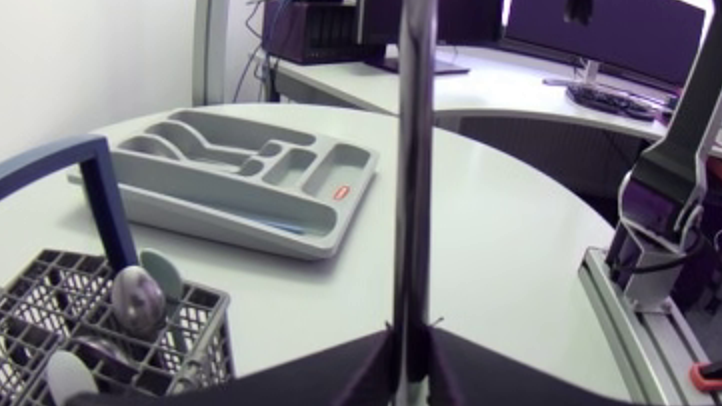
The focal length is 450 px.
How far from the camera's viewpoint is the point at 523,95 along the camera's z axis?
1383 mm

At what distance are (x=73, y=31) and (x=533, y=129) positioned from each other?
2.225 metres

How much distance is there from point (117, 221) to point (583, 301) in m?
0.452

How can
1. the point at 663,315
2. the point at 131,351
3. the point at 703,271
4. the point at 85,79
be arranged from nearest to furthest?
the point at 131,351, the point at 663,315, the point at 85,79, the point at 703,271

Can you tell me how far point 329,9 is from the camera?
132.0 cm

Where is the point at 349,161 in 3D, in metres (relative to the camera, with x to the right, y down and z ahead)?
(-0.019, -0.065, 0.696)

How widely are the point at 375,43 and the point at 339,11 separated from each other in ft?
0.670

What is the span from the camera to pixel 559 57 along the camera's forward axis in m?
2.155

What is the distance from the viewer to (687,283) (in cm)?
152.6

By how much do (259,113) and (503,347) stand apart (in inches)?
28.04

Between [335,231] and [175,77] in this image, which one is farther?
[175,77]

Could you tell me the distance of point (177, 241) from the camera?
486 mm

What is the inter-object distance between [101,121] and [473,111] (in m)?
0.913

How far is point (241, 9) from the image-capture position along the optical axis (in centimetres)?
149.8

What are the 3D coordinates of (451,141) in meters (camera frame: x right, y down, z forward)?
(0.175, -0.122, 0.871)

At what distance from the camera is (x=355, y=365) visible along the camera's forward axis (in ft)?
0.240

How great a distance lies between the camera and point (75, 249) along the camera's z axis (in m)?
0.451

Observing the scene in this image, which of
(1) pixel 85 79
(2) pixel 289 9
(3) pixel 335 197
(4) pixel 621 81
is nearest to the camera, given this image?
(3) pixel 335 197

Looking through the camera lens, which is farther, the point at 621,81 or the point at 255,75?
the point at 621,81

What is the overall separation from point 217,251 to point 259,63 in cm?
118.8

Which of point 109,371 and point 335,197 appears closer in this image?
point 109,371

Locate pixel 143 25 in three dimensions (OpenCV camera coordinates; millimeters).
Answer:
(-551, -439, 974)

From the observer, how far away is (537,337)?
1.302 feet
